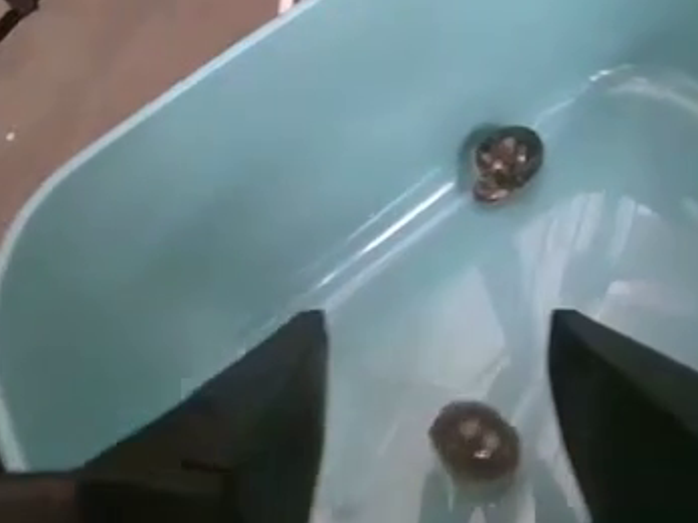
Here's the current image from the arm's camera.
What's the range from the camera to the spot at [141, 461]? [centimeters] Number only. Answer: 6.0
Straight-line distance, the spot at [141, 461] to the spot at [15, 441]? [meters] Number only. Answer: 0.059
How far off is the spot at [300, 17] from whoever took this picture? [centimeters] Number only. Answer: 13.9
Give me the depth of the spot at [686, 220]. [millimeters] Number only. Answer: 179
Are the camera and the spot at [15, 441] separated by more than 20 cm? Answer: no
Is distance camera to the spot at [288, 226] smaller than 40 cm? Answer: yes
